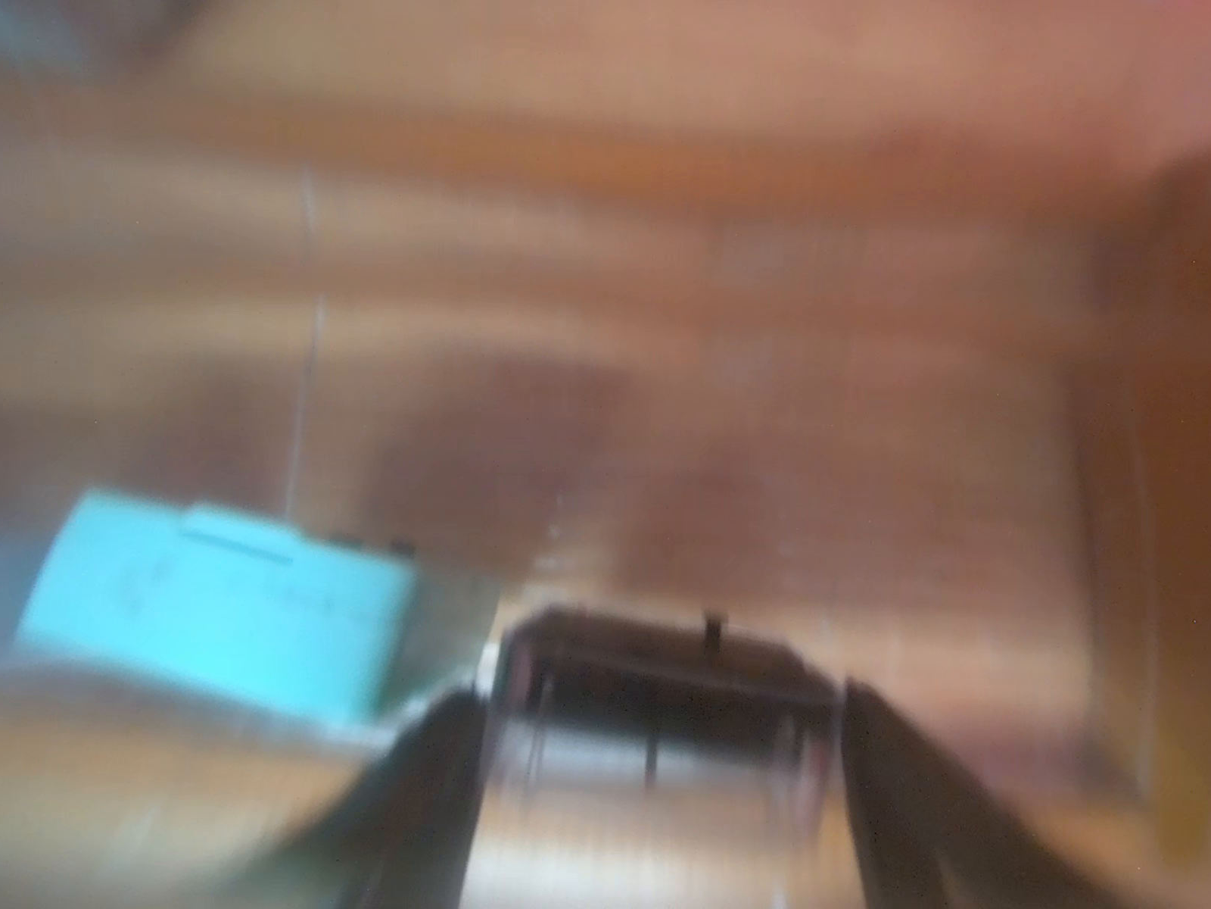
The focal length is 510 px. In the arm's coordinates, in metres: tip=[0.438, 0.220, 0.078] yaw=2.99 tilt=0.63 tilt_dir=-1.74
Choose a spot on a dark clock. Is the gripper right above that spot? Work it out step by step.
Dark clock: pixel (655, 676)
Where the gripper would land: (662, 733)
Error right in the picture: about -0.002 m
Error up in the picture: about 0.013 m
Picture right, in the arm's axes = (cos(yaw), sin(yaw)) = (cos(2.99), sin(2.99)) = (-0.989, 0.151)
Picture up, in the arm's axes = (-sin(yaw), cos(yaw)) = (-0.151, -0.989)
Move = error right * picture right + error up * picture up = -0.002 * (-0.989, 0.151) + 0.013 * (-0.151, -0.989) = (0.000, -0.013) m
New position = tip + move = (0.438, 0.220) + (0.000, -0.013) = (0.438, 0.207) m
Distance to move = sqrt(0.000^2 + (-0.013)^2) = 0.013 m
Lined up (within 0.02 m)? 0.013 < 0.02, so yes
